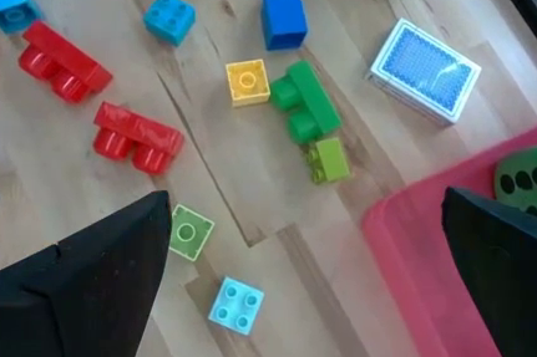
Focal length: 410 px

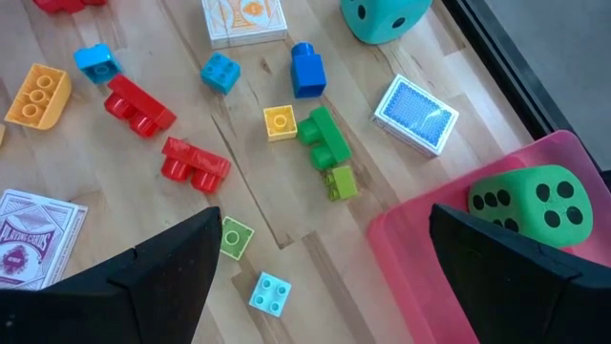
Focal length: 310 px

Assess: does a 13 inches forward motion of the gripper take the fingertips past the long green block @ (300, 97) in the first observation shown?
Yes
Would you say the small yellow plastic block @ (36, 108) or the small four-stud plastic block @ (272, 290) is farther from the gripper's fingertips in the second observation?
The small yellow plastic block
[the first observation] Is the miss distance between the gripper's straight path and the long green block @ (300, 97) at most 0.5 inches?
No
